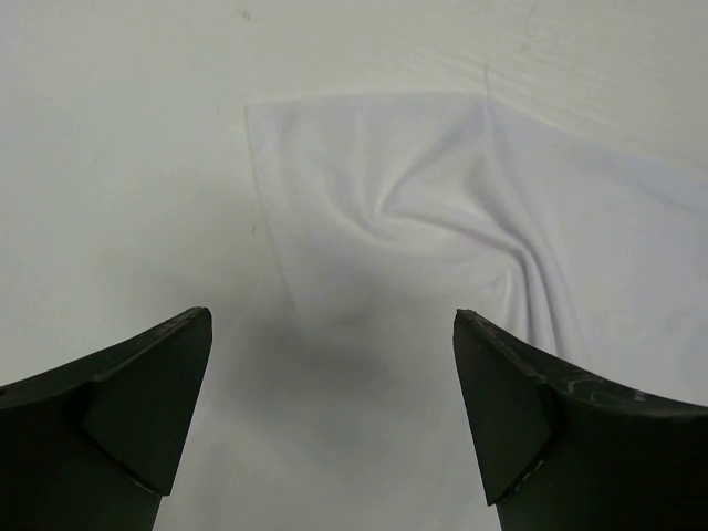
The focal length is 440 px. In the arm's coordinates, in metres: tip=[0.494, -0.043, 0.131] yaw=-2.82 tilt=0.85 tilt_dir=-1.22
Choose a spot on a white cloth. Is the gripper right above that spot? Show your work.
White cloth: at (416, 207)
Going straight down, the gripper lands at: (345, 290)
Gap right in the picture ≈ 0.042 m
Gap up in the picture ≈ 0.050 m
Picture right, in the arm's axes = (cos(yaw), sin(yaw)) = (cos(-2.82), sin(-2.82)) = (-0.949, -0.316)
Picture up, in the arm's axes = (-sin(yaw), cos(yaw)) = (0.316, -0.949)
Move = gap right × picture right + gap up × picture up = 0.042 × (-0.949, -0.316) + 0.050 × (0.316, -0.949) = (-0.024, -0.061) m
New position = tip + move = (0.494, -0.043) + (-0.024, -0.061) = (0.470, -0.104) m
Distance to move = √((-0.024)² + (-0.061)²) = 0.066 m
Lined up (within 0.02 m)? 0.066 ≥ 0.02, so no
